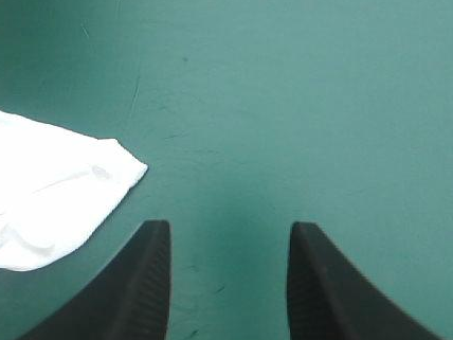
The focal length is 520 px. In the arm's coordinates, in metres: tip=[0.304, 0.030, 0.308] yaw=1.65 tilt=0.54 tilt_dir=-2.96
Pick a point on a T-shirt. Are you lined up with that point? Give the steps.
T-shirt: pixel (2, 198)
Going straight down, the gripper lands at: (244, 230)
Gap right in the image ≈ -0.161 m
Gap up in the image ≈ 0.018 m
Image right, in the arm's axes = (cos(yaw), sin(yaw)) = (cos(1.65), sin(1.65)) = (-0.079, 0.997)
Image up, in the arm's axes = (-sin(yaw), cos(yaw)) = (-0.997, -0.079)
Move = gap right × image right + gap up × image up = -0.161 × (-0.079, 0.997) + 0.018 × (-0.997, -0.079) = (-0.005, -0.162) m
Target = tip + move = (0.304, 0.030) + (-0.005, -0.162) = (0.299, -0.132) m
Length of the move = √((-0.005)² + (-0.162)²) = 0.162 m
Lined up (within 0.02 m)? 0.162 ≥ 0.02, so no
